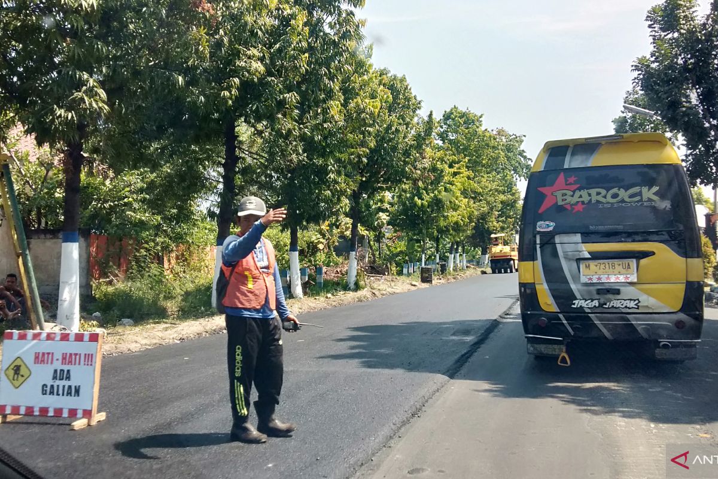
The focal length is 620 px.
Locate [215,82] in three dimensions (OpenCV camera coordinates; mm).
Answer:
(-2926, -3207, 12711)

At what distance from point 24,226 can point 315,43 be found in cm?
883

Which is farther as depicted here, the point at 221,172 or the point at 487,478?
the point at 221,172

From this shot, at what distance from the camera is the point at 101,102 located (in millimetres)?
8906

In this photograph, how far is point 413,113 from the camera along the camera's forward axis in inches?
985

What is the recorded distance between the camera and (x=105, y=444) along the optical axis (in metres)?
4.92

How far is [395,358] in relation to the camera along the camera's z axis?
8.68 m

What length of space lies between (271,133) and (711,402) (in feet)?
35.3

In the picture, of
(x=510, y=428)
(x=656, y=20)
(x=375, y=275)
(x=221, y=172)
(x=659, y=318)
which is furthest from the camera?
(x=375, y=275)

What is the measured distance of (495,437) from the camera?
17.1ft

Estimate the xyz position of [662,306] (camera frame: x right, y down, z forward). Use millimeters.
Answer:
(3418, 758, 7008)

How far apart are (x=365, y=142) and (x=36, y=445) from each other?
16.8m

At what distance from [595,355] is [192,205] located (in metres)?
11.1

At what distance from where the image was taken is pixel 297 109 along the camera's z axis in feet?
49.0

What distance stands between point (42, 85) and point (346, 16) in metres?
9.04

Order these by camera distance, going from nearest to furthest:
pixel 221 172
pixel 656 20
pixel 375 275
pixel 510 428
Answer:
pixel 510 428 < pixel 656 20 < pixel 221 172 < pixel 375 275

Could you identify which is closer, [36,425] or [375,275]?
[36,425]

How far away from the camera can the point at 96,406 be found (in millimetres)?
5465

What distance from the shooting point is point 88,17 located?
876 cm

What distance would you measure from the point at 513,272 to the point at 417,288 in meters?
22.2

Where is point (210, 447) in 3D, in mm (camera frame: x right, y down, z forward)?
(-1148, 1612, 4828)

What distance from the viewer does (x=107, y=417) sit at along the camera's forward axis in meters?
5.72

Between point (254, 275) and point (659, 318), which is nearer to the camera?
point (254, 275)
